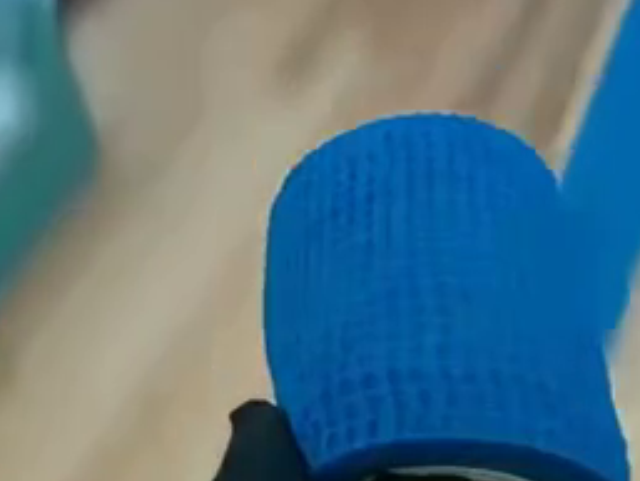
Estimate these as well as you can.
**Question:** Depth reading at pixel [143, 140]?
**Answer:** The camera is 0.559 m from pixel [143, 140].

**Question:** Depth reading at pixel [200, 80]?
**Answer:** The camera is 0.593 m from pixel [200, 80].

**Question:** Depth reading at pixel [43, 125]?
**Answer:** The camera is 0.489 m from pixel [43, 125].

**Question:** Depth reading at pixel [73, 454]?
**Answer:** The camera is 0.388 m from pixel [73, 454].

